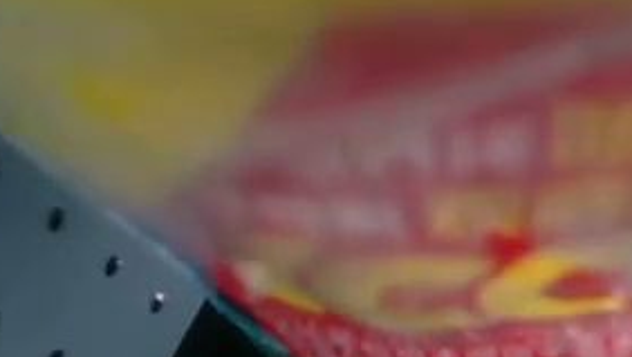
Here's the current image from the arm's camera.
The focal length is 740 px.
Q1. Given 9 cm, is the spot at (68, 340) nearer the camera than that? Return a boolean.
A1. false

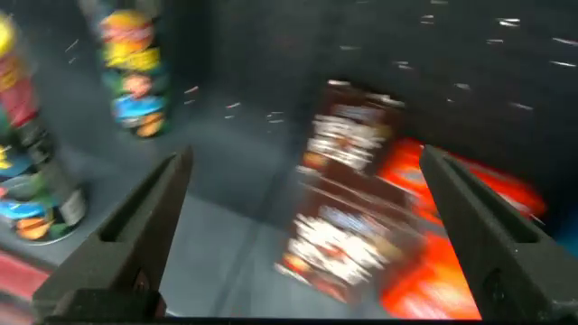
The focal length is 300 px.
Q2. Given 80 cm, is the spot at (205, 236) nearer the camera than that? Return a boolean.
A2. true

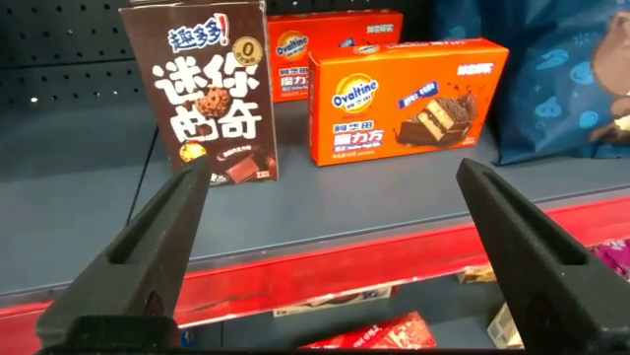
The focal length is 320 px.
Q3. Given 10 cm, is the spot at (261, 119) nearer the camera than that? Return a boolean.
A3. false

